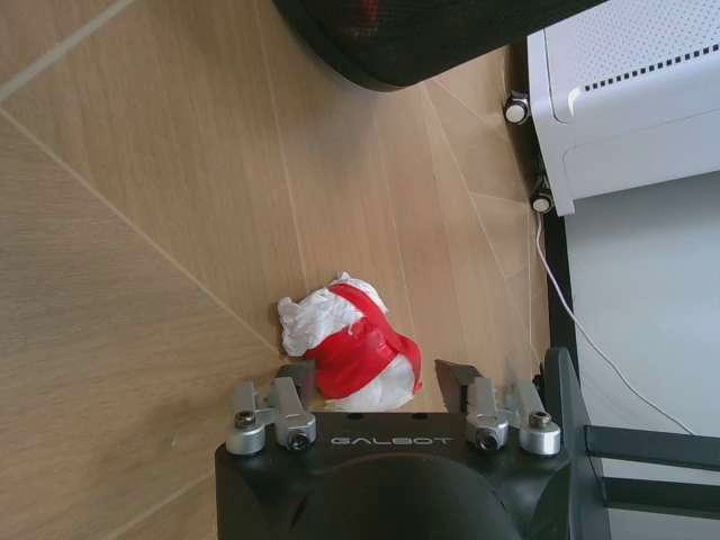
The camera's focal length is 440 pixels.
(1) I need to know which is nearer the camera, the surface at x=633, y=47 or the surface at x=323, y=273.
Solution: The surface at x=323, y=273.
(2) Distance of the surface at x=668, y=291 from the lens?
Solution: 1.041 meters.
(3) Say the depth of the surface at x=595, y=226.
Solution: 1.256 meters.
